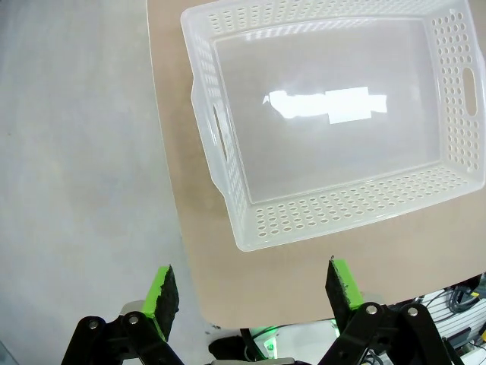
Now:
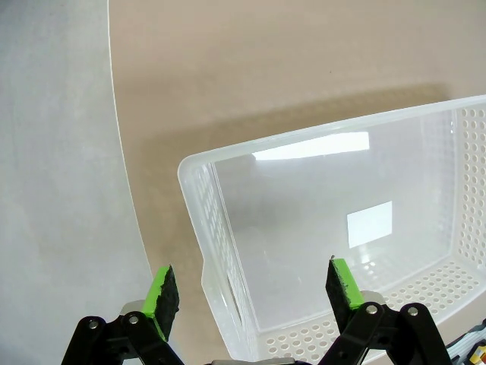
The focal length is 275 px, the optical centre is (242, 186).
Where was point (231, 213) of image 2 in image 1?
[227, 82]
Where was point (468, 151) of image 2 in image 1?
[442, 56]
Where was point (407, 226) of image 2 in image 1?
[388, 116]
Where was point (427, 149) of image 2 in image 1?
[400, 49]
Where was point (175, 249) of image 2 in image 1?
[183, 113]
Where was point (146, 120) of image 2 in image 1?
[169, 17]
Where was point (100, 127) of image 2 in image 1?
[135, 83]
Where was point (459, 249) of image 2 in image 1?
[448, 154]
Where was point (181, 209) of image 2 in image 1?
[190, 79]
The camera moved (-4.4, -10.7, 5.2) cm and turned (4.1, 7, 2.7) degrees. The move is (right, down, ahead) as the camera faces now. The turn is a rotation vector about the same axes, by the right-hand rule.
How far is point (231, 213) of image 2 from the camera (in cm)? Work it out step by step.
Match in image 1: (227, 82)
Lens distortion: too large to triangulate
Estimated depth ≈ 22.1 cm
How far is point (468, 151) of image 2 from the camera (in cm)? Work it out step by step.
Match in image 1: (442, 56)
Lens distortion: too large to triangulate
Estimated depth ≈ 22.1 cm
